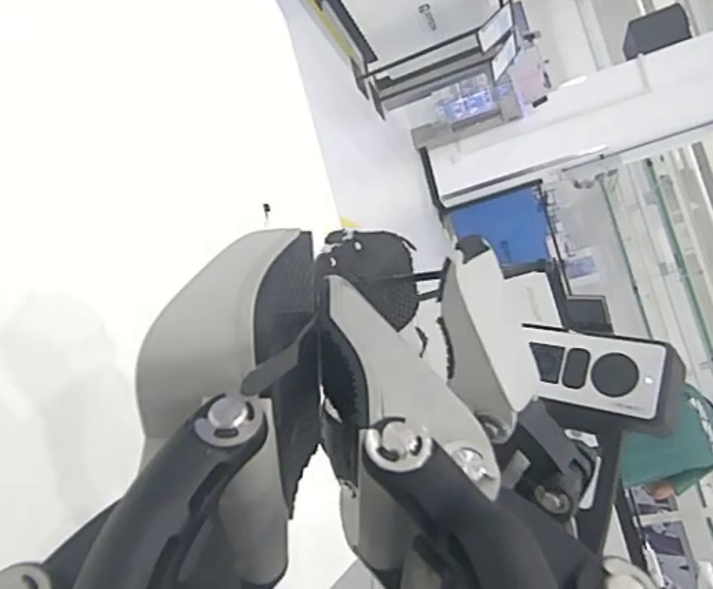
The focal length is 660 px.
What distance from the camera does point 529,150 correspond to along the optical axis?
374.0 cm

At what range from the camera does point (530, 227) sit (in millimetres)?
3924

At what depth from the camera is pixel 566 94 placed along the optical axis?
11.936 feet

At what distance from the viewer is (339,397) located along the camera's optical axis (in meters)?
0.117

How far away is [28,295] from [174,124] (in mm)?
192

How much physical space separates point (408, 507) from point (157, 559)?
0.106 feet

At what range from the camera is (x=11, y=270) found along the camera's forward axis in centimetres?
23.9

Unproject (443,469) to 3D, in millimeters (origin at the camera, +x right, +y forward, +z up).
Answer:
(12, 85, -24)

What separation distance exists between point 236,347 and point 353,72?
3.649 meters

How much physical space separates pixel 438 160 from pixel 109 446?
3.921 m

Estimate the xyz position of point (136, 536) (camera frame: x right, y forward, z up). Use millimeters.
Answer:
(-27, 75, -30)

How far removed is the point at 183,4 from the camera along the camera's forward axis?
0.456m

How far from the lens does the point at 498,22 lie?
3571 mm

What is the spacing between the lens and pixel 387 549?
92 millimetres

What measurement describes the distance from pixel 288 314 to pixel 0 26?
0.802 ft

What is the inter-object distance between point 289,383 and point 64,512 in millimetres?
172

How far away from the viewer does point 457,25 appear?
3.624 metres

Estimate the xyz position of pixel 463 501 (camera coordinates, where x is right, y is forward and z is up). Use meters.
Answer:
(0.013, 0.082, -0.027)
